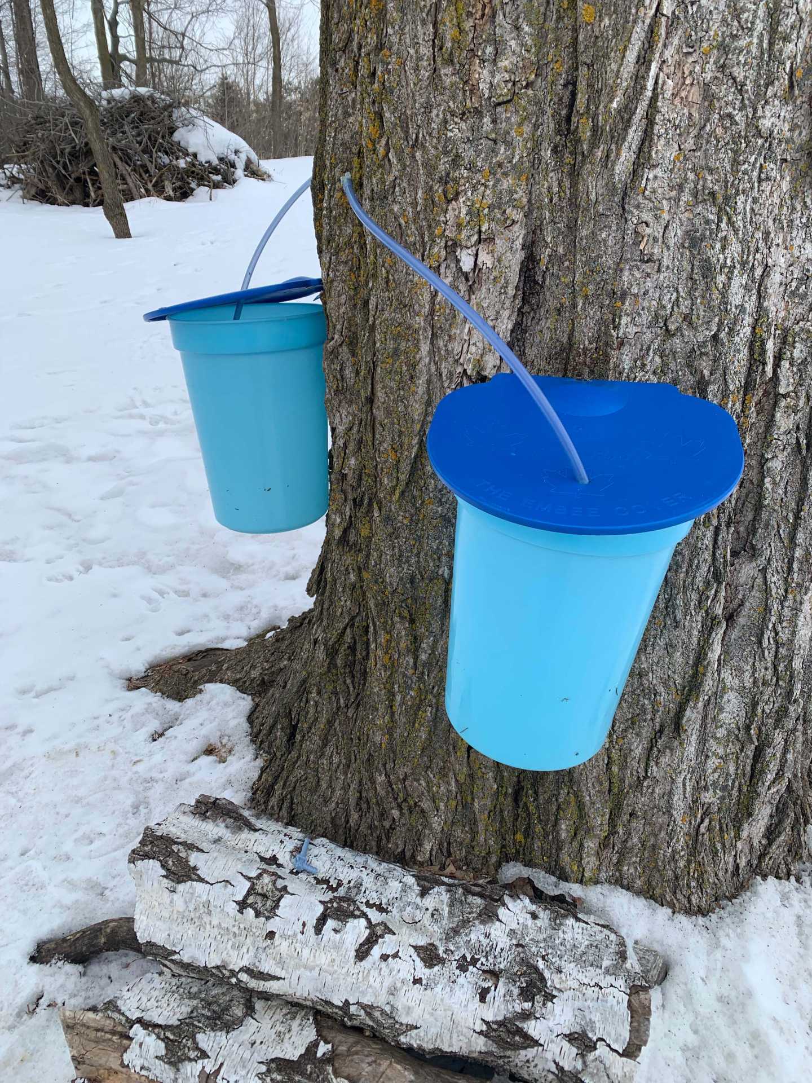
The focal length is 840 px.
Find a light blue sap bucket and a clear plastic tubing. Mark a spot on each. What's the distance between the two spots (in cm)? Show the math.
Light blue sap bucket: pixel (561, 538), depth ≈ 75.4 cm
Clear plastic tubing: pixel (476, 323), depth ≈ 76.6 cm
Gap across the image ≈ 21.1 cm
Depth gap = 76.6 - 75.4 = 1.2 cm
Straight-line distance = sqrt(gap across the image^2 + depth gap^2) = sqrt(21.1^2 + 1.2^2) = 21.1 cm
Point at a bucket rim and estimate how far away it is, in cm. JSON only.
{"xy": [255, 307], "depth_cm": 107.4}
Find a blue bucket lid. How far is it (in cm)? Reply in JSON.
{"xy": [610, 440], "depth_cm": 78.5}
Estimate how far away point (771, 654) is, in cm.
107.2
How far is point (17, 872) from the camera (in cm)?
125.7
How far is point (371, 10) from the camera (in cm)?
90.8
